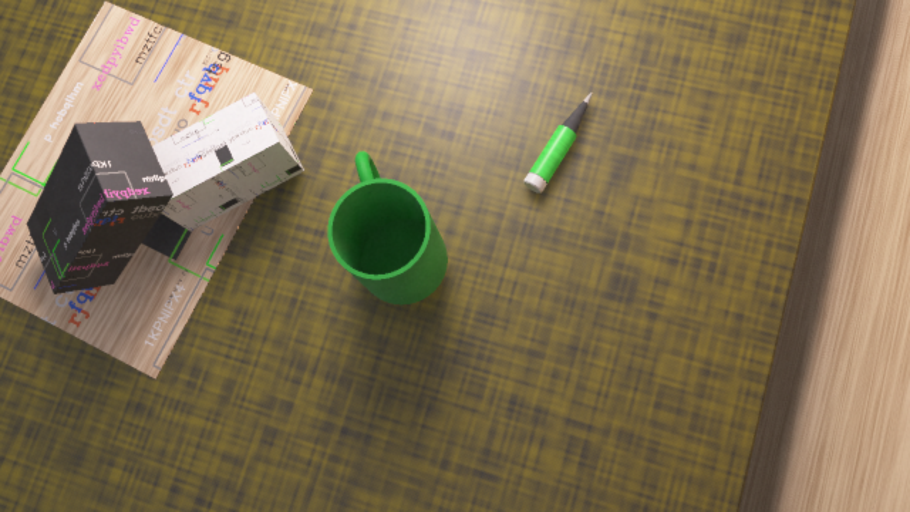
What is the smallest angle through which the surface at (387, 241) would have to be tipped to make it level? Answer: about 0°
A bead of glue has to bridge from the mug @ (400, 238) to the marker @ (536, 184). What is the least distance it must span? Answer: about 7.6cm
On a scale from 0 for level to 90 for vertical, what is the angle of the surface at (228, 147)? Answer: about 0°
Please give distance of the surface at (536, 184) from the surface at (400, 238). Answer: about 11.3cm
